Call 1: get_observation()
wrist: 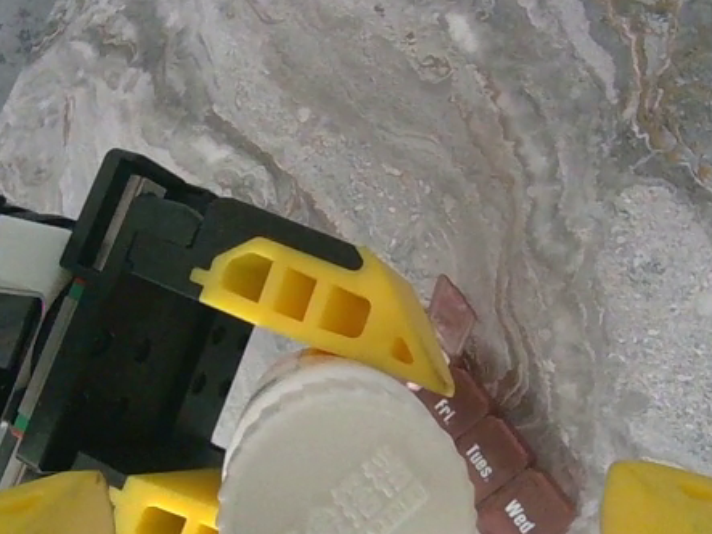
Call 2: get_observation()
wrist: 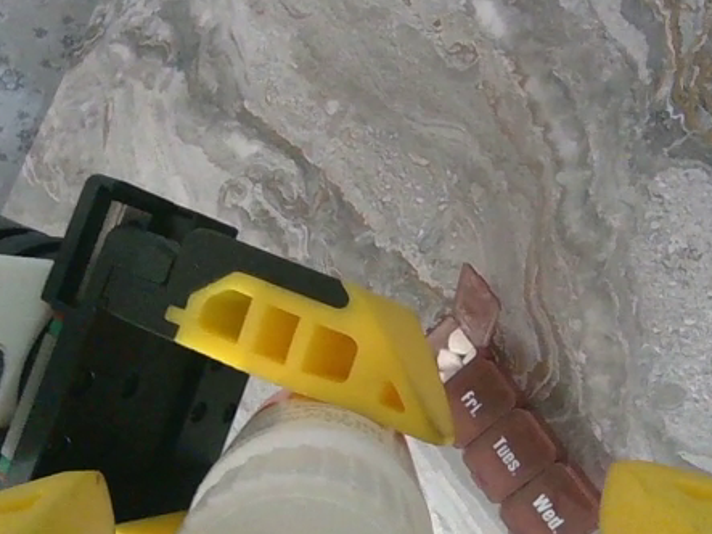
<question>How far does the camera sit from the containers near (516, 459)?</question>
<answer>around 280 millimetres</answer>
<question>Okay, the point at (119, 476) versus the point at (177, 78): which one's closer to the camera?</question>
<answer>the point at (119, 476)</answer>
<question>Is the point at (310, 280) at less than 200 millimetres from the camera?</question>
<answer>yes</answer>
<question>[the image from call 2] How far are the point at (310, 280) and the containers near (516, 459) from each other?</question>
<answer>around 186 millimetres</answer>
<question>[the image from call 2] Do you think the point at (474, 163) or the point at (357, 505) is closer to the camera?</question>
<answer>the point at (357, 505)</answer>
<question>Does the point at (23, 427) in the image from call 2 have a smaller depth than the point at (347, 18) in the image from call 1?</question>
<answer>yes</answer>
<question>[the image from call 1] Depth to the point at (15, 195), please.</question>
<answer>around 572 millimetres</answer>
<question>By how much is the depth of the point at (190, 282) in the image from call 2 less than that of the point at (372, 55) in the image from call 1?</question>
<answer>258 millimetres</answer>
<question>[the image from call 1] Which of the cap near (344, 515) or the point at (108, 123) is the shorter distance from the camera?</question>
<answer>the cap near (344, 515)</answer>
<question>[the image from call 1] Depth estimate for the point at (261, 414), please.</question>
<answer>around 104 millimetres</answer>
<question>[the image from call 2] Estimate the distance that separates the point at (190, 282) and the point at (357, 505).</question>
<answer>around 69 millimetres</answer>
